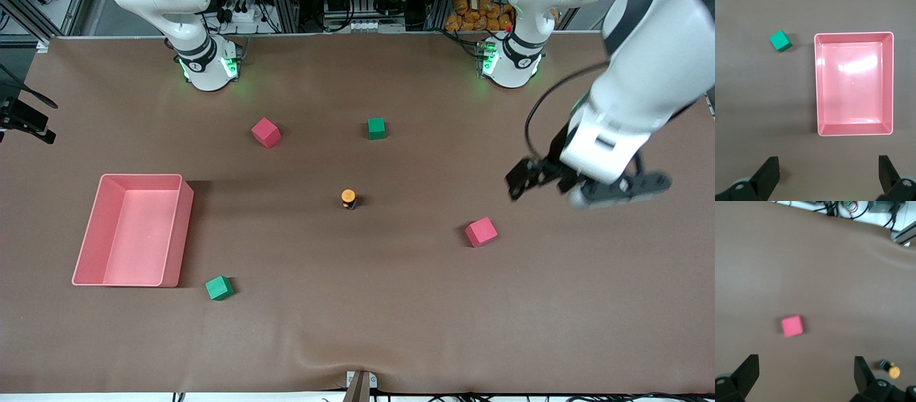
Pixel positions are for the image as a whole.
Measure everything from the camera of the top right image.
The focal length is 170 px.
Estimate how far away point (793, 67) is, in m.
0.619
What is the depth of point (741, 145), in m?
0.658
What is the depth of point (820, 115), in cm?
58.1
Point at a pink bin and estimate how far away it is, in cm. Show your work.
Location: (818, 86)
Opposite edges: (853, 33), (856, 135)
Size in pixels = sqrt((856 - 853)^2 + (135 - 33)^2) = 102 px
Real size: about 32.6 cm
Distance = focal length * real size / size in pixels = 170 * 32.6 / 102 = 54.3 cm
